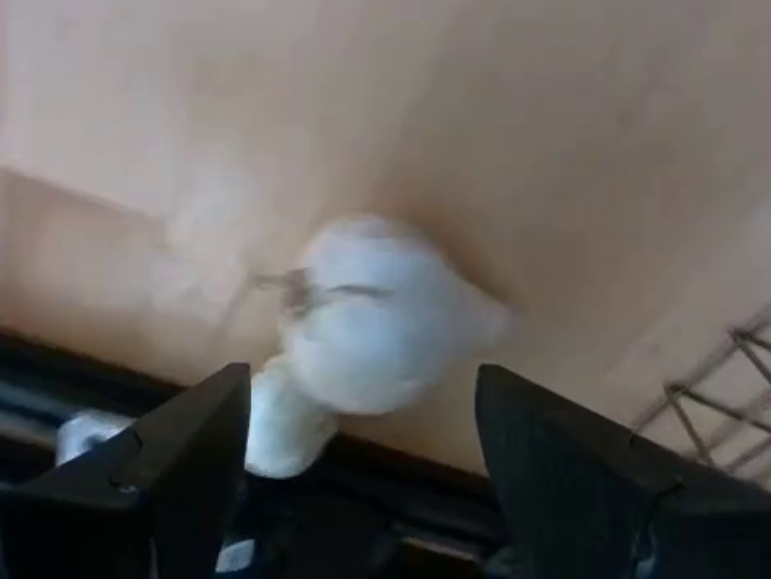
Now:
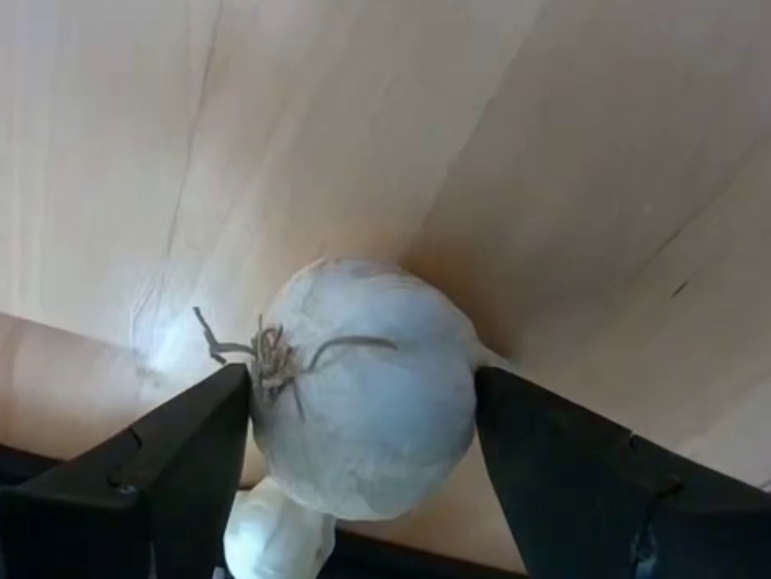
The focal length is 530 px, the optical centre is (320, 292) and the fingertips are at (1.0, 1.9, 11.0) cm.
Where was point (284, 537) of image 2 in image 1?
[289, 400]
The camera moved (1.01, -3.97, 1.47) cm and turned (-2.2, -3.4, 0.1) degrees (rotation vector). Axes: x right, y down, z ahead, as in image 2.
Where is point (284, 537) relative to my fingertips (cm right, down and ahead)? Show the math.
In image 1: (289, 400)
Lens distortion: small
With the camera's turn undone = (289, 400) rotated by (2.2, 3.4, -0.1) degrees = (321, 379)
Disparity in y = 379 - 537 = -158 px
Pixels from centre = 379 - 292 = 87 px
Depth = (focal length * move down - pixels from centre * move ahead) / disparity = (530 * (-3.97) - 87 * 1.47) / (-158) = (-2104.1 - 127.89) / (-158) = -2231.99 / (-158) = 14.1 cm
Right of the camera = (x - centre x) * depth / focal length = (284 - 320) * 14.1 / 530 = -1.0 cm
Down from the camera = (y - centre y) * depth / focal length = (537 - 292) * 14.1 / 530 = 6.5 cm
Offset = (right, down, depth) - fingertips = (-1.0, 6.5, 14.1) - (1.0, 1.9, 11.0) = (-2.0, 4.6, 3.1) cm
If I closed now, would that point be between the fingertips? no
